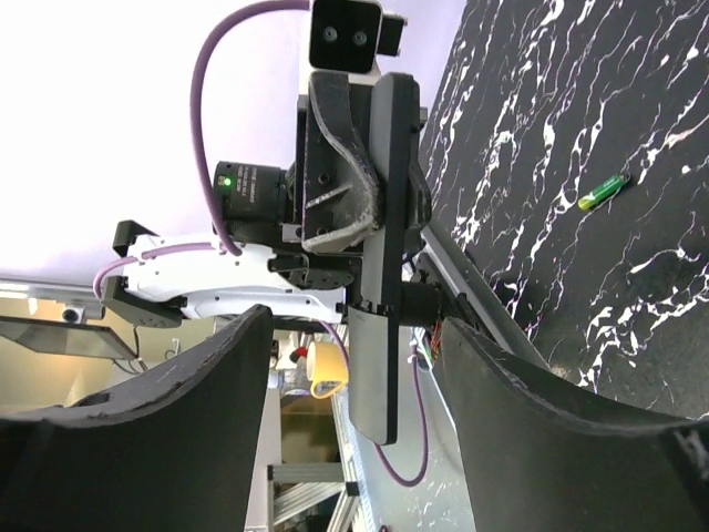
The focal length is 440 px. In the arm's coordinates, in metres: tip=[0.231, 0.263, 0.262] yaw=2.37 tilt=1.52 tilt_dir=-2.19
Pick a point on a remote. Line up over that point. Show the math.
Remote: pixel (377, 333)
Going straight down, the gripper lands: right of the image
Gap right in the image ≈ -0.026 m
Gap up in the image ≈ 0.011 m
Image right, in the arm's axes = (cos(yaw), sin(yaw)) = (cos(2.37), sin(2.37)) = (-0.717, 0.697)
Image up, in the arm's axes = (-sin(yaw), cos(yaw)) = (-0.697, -0.717)
Move = gap right * image right + gap up * image up = -0.026 * (-0.717, 0.697) + 0.011 * (-0.697, -0.717) = (0.011, -0.026) m
New position = tip + move = (0.231, 0.263) + (0.011, -0.026) = (0.242, 0.237) m
Distance to move = sqrt(0.011^2 + (-0.026)^2) = 0.028 m
Lined up to begin with (within 0.02 m)? 0.028 >= 0.02, so no
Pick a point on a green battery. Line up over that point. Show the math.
Green battery: pixel (604, 192)
Going straight down, the gripper lands: right of the image
Gap right in the image ≈ -0.060 m
Gap up in the image ≈ 0.173 m
Image right, in the arm's axes = (cos(yaw), sin(yaw)) = (cos(2.37), sin(2.37)) = (-0.717, 0.697)
Image up, in the arm's axes = (-sin(yaw), cos(yaw)) = (-0.697, -0.717)
Move = gap right * image right + gap up * image up = -0.060 * (-0.717, 0.697) + 0.173 * (-0.697, -0.717) = (-0.078, -0.166) m
New position = tip + move = (0.231, 0.263) + (-0.078, -0.166) = (0.153, 0.097) m
Distance to move = sqrt((-0.078)^2 + (-0.166)^2) = 0.183 m
Lined up to begin with (within 0.02 m)? 0.183 >= 0.02, so no
